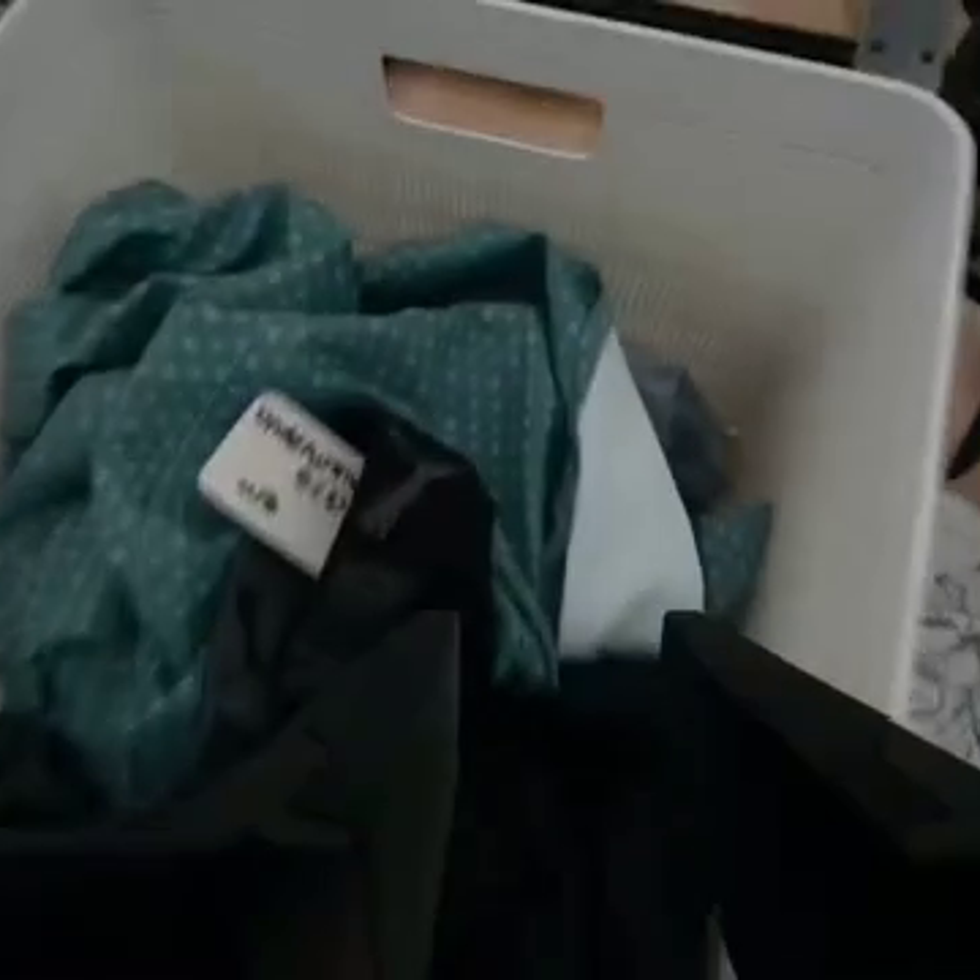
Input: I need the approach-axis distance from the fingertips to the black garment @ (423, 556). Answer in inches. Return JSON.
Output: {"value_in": 5.3}
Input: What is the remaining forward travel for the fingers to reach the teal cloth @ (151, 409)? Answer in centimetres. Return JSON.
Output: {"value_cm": 16.3}
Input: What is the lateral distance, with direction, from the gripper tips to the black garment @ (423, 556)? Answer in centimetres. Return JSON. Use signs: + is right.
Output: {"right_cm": -2.8}
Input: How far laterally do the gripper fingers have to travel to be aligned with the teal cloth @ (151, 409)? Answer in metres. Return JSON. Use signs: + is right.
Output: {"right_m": -0.111}
